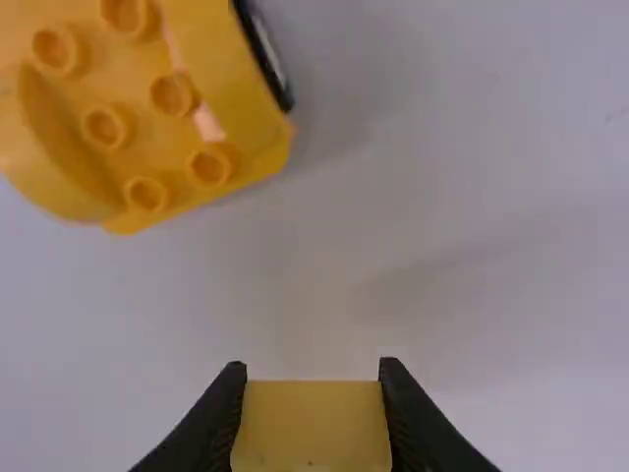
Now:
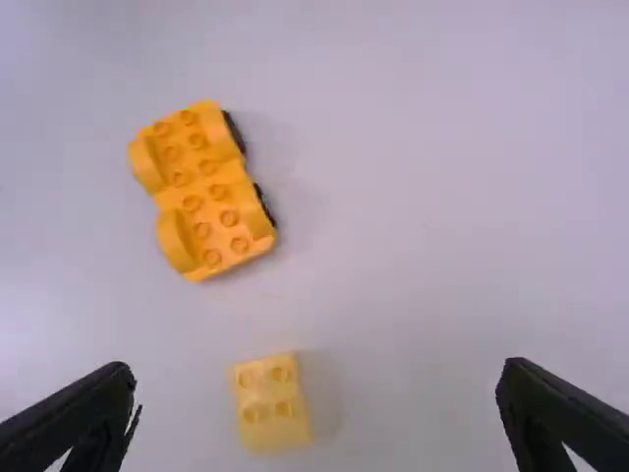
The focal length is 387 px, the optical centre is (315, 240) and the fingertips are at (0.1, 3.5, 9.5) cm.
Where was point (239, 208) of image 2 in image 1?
[196, 77]
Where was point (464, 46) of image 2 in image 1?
out of view
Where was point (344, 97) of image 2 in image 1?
out of view
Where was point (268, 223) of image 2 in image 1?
[275, 110]
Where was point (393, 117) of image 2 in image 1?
out of view
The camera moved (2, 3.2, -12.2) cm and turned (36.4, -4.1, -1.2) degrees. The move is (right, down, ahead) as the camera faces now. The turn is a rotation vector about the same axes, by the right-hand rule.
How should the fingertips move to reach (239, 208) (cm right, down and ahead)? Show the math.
Same point in image 1: (196, 77)
Lens distortion: small
Without the rotation = (196, 77) rotated by (-36.4, 4.1, 1.2) degrees = (233, 332)
Shift in y = 332 - 208 = 124 px
Pixels from centre = 332 - 240 = 92 px
Depth = (focal length · move down - pixels from centre · move ahead) / shift = (387 · 3.2 - 92 · (-12.2)) / 124 = (1238.4 - (-1122.4)) / 124 = 2360.8 / 124 = 19.0 cm
Right of the camera = (x - centre x) · depth / focal length = (239 - 315) · 19.0 / 387 = -3.7 cm
Down from the camera = (y - centre y) · depth / focal length = (208 - 240) · 19.0 / 387 = -1.6 cm
From the fingertips = (right, down, depth) - fingertips = (-3.7, -1.6, 19.0) - (0.1, 3.5, 9.5) = (-3.8, -5.1, 9.5) cm
Between the fingers? no
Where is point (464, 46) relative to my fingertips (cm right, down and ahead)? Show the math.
Same point in image 1: out of view, so can't triangulate
Depth by eye ≈ 23.6 cm
Right of the camera ≈ 9.2 cm
Down from the camera ≈ -12.0 cm
From the fingertips = (right, down, depth) - fingertips = (9.2, -12.0, 23.6) - (0.1, 3.5, 9.5) = (9.1, -15.5, 14.1) cm
Between the fingers? no
